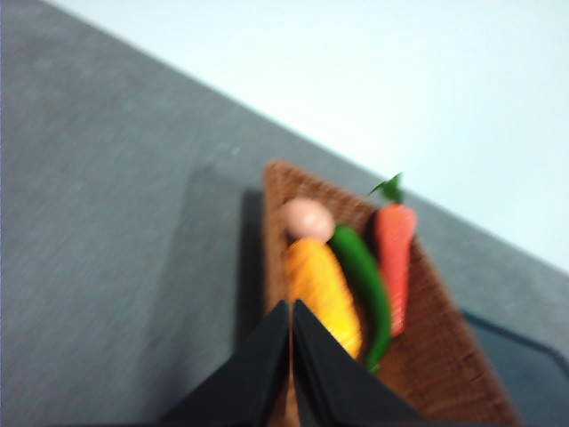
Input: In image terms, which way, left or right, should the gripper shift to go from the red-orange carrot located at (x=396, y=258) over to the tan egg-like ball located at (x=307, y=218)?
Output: left
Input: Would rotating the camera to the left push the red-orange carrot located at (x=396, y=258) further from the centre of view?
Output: yes
